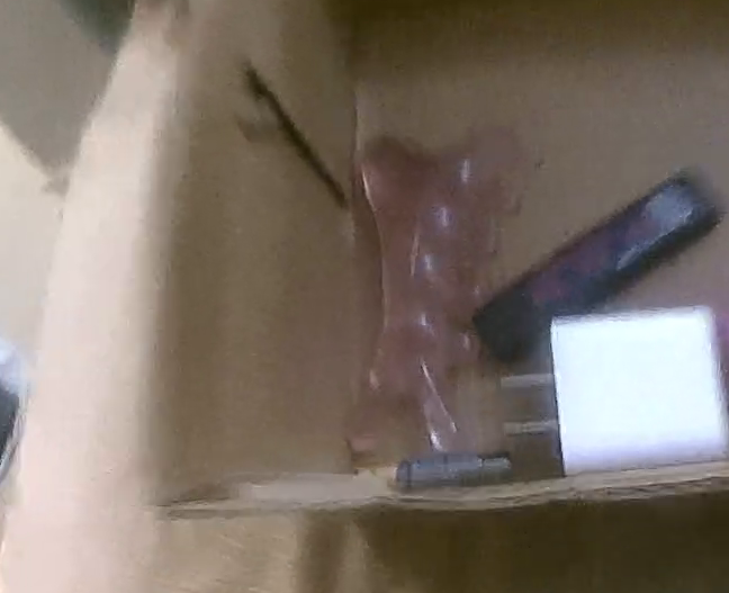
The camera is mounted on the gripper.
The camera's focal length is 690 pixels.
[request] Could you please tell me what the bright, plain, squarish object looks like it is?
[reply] A white block, perhaps a charger
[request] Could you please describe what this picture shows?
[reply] A blurry view into a cardboard box holding a shiny pinkish-brown wavy item, a dark bar-shaped object, a white block and a few other small things.
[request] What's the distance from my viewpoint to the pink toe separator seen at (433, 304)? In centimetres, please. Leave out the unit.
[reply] 19.8
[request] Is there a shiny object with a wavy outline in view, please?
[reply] Yes, there is.
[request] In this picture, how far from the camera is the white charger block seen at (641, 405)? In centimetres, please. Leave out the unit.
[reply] 15.0
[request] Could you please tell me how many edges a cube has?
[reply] Twelve edges
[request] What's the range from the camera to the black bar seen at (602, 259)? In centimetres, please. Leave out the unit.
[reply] 18.2
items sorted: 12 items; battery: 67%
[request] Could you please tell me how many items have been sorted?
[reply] 12 items
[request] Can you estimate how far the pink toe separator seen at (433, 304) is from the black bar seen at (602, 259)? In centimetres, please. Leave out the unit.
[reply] 4.9
